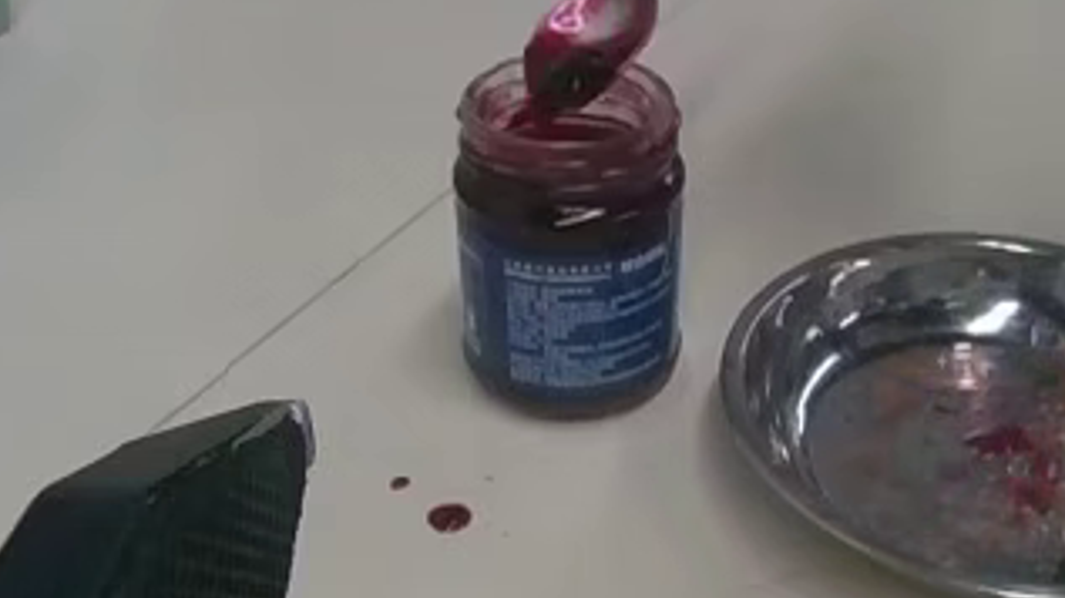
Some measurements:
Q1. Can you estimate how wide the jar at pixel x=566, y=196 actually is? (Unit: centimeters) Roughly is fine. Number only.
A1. 5

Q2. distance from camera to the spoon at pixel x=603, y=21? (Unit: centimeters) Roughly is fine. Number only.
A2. 30

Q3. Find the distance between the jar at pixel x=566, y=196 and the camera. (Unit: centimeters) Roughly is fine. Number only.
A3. 31

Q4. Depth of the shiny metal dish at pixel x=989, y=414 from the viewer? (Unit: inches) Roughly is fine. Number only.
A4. 14

